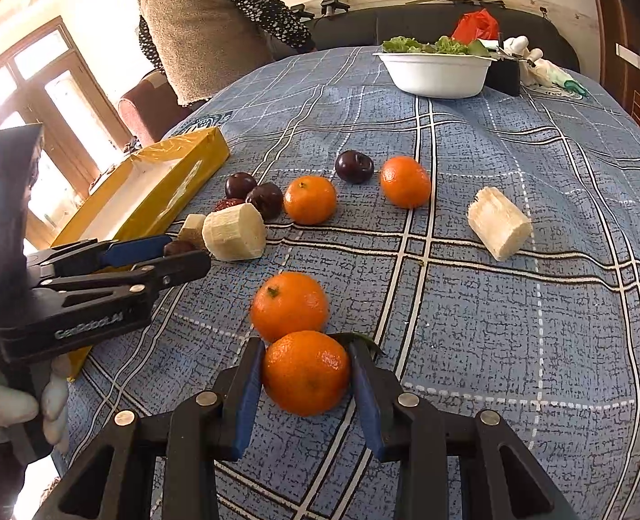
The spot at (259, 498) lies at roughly 9 centimeters from the camera.
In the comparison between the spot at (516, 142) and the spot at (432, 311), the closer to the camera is the spot at (432, 311).
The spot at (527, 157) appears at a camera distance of 18 centimeters.
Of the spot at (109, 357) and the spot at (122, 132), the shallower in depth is the spot at (109, 357).
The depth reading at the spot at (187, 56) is 70 centimeters.
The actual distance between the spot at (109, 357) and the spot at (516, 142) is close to 40 centimeters.
